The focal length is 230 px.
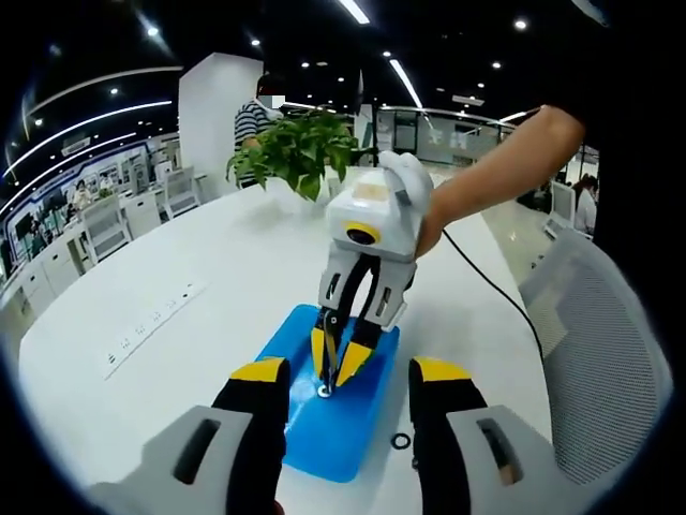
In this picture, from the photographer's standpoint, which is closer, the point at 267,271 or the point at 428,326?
the point at 428,326

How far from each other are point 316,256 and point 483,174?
34.8cm

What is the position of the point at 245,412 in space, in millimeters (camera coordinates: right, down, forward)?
(-36, 54, 60)

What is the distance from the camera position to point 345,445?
0.511 feet

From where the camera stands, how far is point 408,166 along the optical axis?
0.494 ft

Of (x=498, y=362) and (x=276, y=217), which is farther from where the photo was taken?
(x=276, y=217)

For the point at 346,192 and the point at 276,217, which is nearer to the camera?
the point at 346,192

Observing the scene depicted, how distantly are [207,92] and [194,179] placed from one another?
1.33 metres

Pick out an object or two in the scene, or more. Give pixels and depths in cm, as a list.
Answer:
- container (323, 440): 16.0 cm
- small washer (324, 392): 20.8 cm

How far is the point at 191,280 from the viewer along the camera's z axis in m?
0.38

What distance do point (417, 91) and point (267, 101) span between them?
4811 mm

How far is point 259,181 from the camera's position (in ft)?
2.04

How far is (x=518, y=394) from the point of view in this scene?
0.17 metres

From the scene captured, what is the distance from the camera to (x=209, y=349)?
24.7cm

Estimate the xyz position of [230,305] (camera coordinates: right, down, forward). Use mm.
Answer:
(-190, 77, 329)

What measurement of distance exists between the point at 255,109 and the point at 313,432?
5.161 feet

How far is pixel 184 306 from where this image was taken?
31.6cm

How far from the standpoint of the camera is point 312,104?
4489mm
